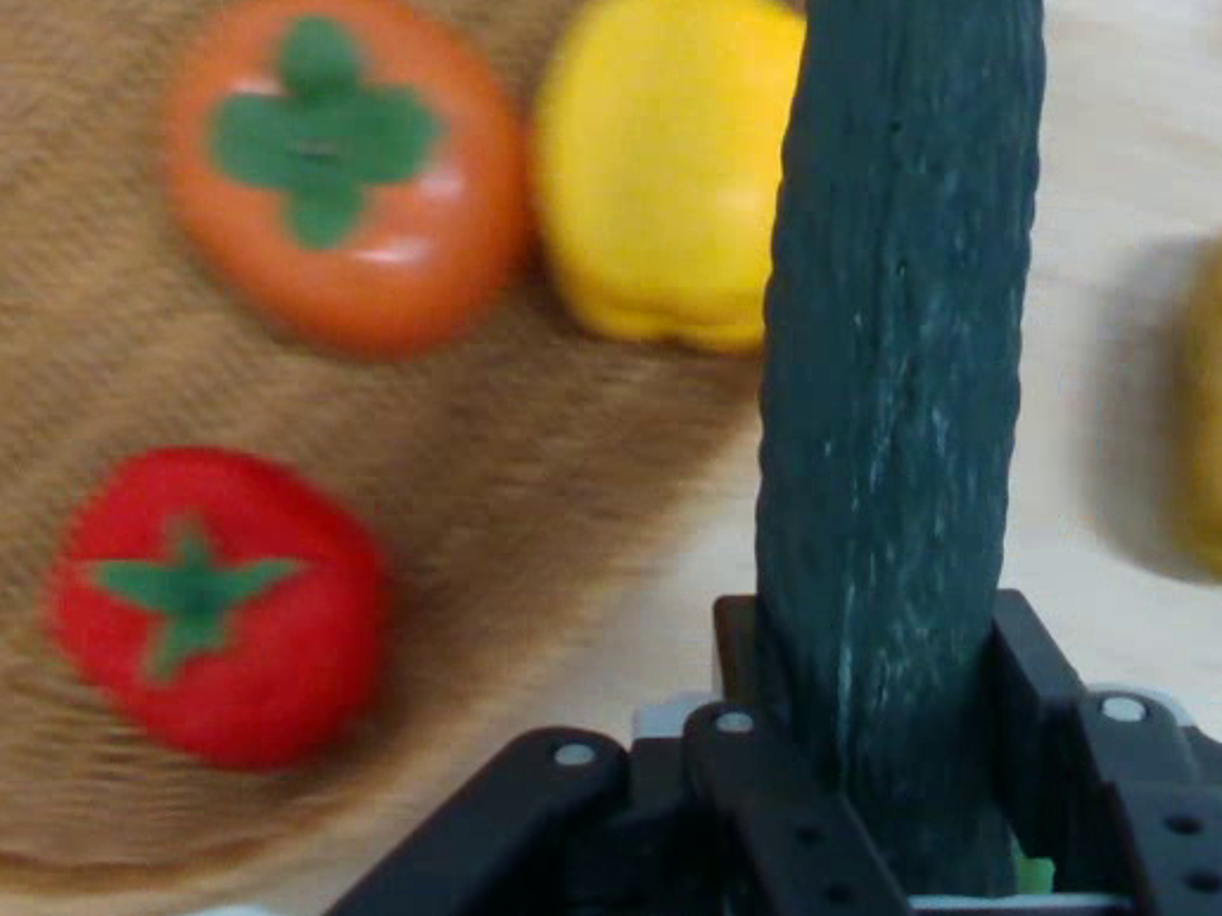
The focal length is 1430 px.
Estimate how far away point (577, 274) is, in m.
0.334
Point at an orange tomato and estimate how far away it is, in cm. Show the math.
Position in the image: (342, 136)
Edges: (187, 54), (511, 275)
Apparent size = √((511 − 187)² + (275 − 54)²) = 392 px
True size ≈ 8.8 cm
Depth = focal length × true size ÷ apparent size = 1430 × 8.8 ÷ 392 = 32.1 cm
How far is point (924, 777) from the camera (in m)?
0.171
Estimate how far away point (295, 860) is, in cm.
32.3
